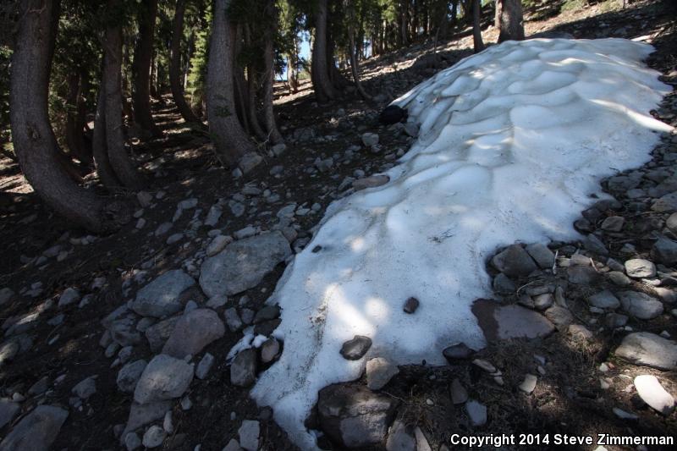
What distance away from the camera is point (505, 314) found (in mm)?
2238

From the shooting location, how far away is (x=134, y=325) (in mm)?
3236

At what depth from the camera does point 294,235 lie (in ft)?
12.0

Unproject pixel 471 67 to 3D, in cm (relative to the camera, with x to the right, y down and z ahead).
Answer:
(218, -259, 562)

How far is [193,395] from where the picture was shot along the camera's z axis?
8.04 feet

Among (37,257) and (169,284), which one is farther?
(37,257)

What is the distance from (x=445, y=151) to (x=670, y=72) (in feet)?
11.5

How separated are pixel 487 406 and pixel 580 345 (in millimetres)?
661

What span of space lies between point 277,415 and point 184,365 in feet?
2.98

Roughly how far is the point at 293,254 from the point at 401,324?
4.86 ft

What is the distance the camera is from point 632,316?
204 centimetres

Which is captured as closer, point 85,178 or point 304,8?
point 304,8

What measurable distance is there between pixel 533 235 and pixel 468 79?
11.2 ft

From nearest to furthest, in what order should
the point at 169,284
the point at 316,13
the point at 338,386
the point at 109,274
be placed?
the point at 338,386 < the point at 169,284 < the point at 109,274 < the point at 316,13

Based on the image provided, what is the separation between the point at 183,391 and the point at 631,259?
329cm

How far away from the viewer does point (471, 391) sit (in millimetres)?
1925

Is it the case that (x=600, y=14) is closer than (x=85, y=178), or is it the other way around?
(x=85, y=178)

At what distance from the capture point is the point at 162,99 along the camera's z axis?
15.9 meters

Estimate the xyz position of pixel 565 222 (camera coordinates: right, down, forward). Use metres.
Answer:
(1.81, -0.03, 2.74)

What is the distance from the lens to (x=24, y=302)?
4.23 metres

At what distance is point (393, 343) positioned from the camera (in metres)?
2.24

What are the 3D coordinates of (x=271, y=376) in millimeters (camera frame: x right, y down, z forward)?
(-464, 1039, 2375)

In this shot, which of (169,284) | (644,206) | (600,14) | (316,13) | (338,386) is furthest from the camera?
(600,14)
